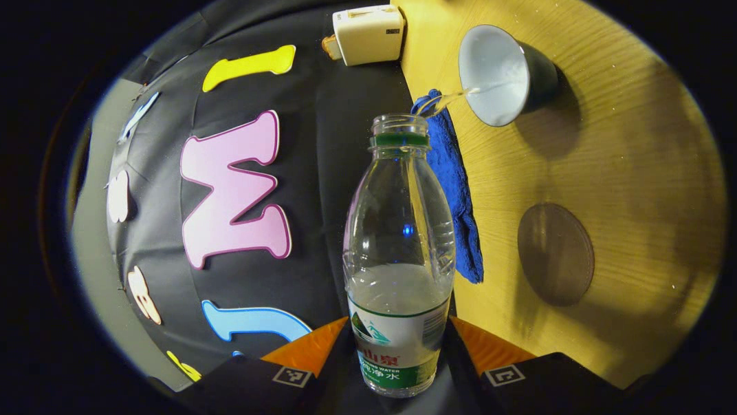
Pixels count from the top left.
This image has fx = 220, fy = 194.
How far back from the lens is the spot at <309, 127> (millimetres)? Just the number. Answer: 450
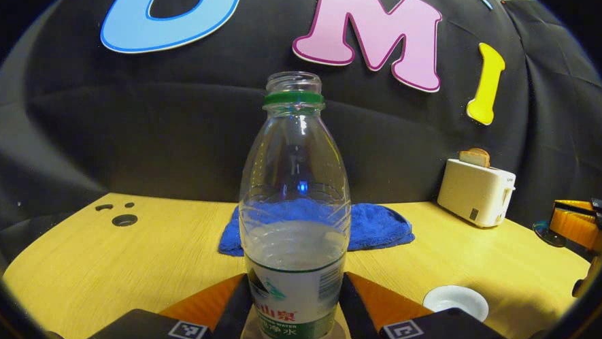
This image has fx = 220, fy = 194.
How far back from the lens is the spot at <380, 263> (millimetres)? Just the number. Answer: 267
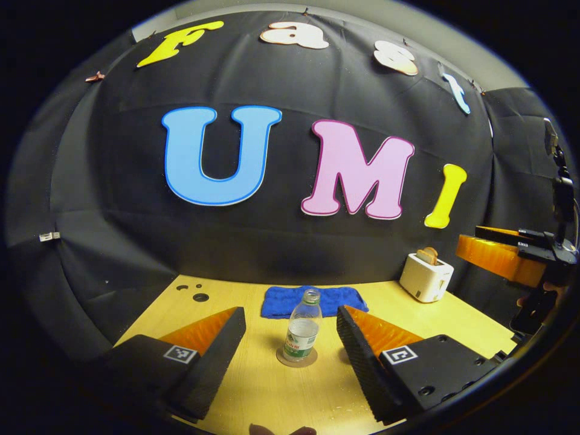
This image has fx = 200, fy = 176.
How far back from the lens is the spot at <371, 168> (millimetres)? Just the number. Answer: 520
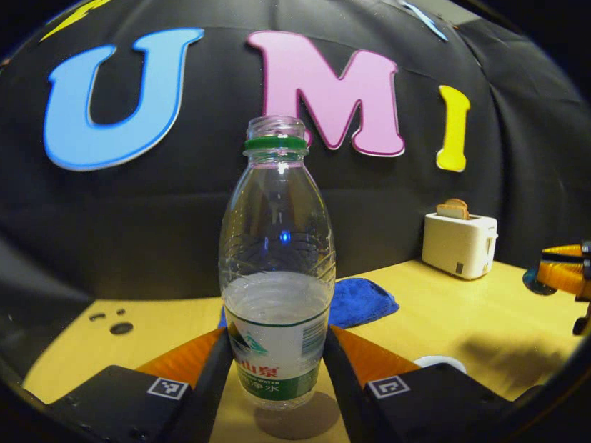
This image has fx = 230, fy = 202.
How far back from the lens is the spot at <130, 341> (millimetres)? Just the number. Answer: 255
